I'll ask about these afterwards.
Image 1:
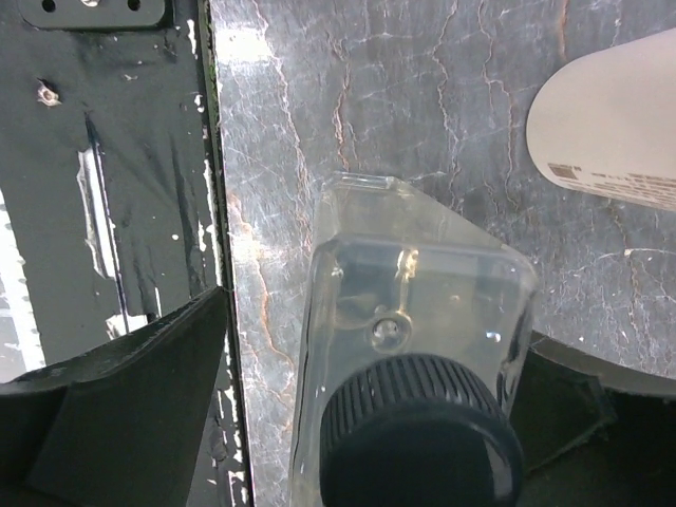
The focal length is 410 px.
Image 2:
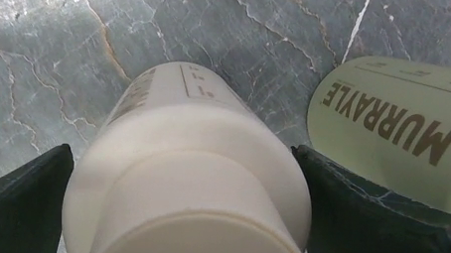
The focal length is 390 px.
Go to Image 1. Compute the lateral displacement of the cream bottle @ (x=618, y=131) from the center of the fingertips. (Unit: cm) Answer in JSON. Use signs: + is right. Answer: {"right_cm": 10.8}
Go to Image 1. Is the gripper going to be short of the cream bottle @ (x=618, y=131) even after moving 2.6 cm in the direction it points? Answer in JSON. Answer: {"answer": true}
